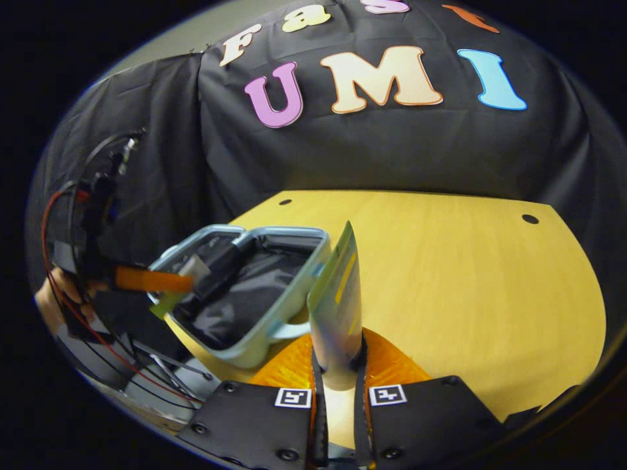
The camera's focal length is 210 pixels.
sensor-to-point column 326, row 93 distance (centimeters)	53
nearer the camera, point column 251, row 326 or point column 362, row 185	point column 251, row 326
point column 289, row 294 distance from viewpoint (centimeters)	29
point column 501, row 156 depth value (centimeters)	39
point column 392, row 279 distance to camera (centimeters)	33
